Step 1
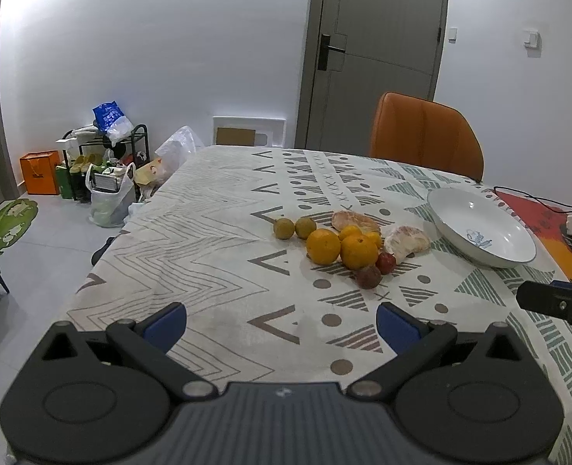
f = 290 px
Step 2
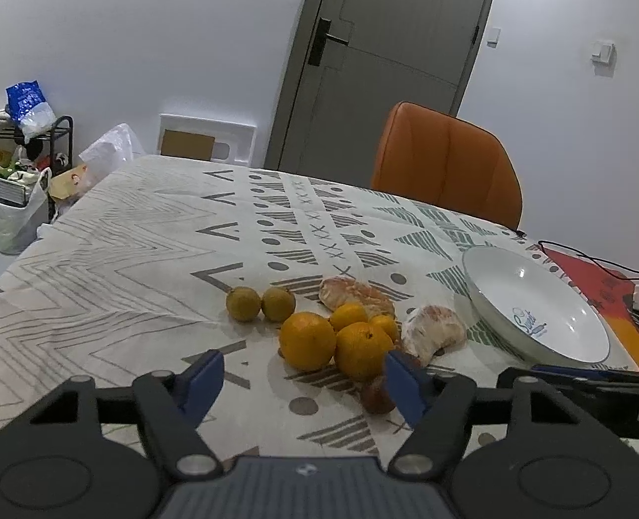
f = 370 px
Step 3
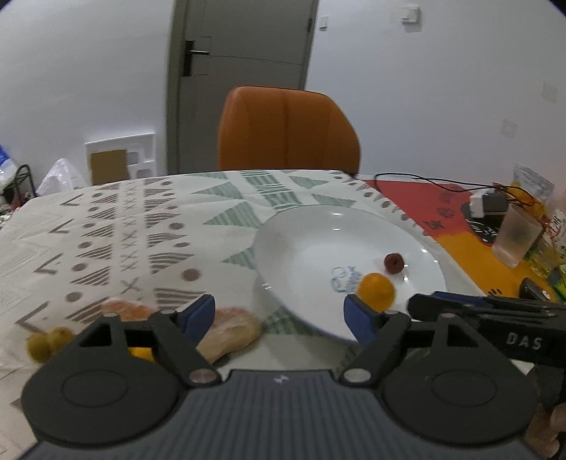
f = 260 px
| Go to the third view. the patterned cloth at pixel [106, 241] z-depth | 0.27 m |
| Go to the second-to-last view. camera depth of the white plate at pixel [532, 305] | 0.41 m |
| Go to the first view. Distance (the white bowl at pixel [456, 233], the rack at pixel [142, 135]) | 1.87 m |
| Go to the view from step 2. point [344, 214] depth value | 0.47 m |
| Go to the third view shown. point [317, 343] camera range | 0.21 m |
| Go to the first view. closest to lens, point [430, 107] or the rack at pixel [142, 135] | point [430, 107] |
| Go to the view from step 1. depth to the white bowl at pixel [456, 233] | 0.33 m |
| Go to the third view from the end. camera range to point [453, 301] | 0.28 m |
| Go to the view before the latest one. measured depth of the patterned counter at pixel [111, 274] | 0.26 m |
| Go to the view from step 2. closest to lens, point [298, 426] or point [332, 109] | point [298, 426] |
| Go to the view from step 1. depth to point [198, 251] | 0.31 m |
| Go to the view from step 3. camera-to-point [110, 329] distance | 0.08 m |
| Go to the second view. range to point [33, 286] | 0.22 m |
